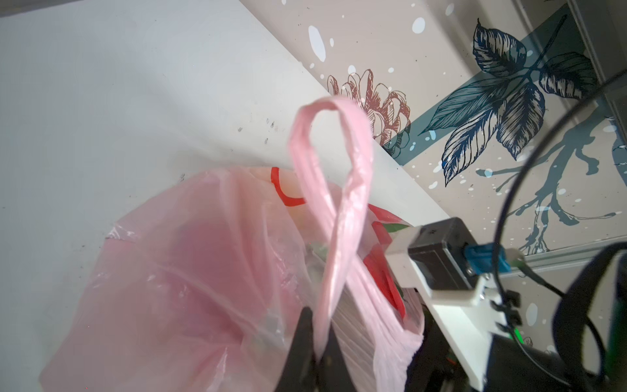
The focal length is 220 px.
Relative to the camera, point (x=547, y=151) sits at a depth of 52 cm.
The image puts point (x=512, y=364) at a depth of 14 cm.
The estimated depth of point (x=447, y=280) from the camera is 13 cm.
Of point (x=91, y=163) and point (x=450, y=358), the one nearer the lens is point (x=450, y=358).
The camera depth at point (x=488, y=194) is 64 cm.
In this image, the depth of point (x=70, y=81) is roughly 20 cm.
